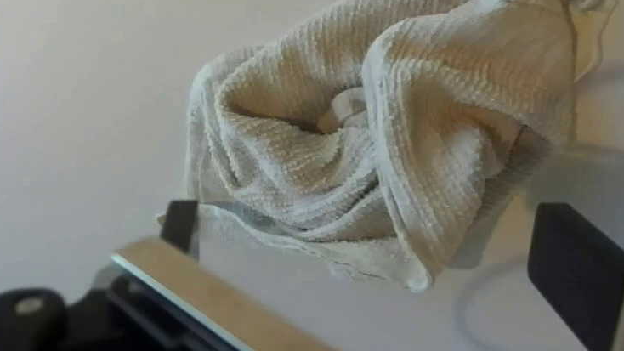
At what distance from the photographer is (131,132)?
1.571 ft

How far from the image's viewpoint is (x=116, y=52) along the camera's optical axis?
44.9cm

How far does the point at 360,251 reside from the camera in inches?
15.08

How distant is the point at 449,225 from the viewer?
34.9 centimetres

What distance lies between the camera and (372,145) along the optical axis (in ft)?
1.203

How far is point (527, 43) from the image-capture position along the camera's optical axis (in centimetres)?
34.2

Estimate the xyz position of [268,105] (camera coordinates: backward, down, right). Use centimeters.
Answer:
(-39.2, -4.4, -2.8)

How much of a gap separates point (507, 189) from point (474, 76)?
8.2 centimetres

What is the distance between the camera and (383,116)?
0.348m

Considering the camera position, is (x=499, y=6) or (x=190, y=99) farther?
(x=190, y=99)

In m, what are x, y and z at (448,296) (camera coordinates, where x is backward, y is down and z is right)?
(-0.458, 0.084, 0.095)

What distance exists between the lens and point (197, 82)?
428 millimetres

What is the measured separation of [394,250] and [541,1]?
159 millimetres

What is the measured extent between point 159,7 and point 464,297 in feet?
0.966

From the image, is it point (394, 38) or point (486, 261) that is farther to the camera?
point (486, 261)

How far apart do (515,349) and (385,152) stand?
0.201m

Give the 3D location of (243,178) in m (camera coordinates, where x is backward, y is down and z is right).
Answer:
(-0.419, 0.002, -0.047)

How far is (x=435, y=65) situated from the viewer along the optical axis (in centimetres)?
33.9

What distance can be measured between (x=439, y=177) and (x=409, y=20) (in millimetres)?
87

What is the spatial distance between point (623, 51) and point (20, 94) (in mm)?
435
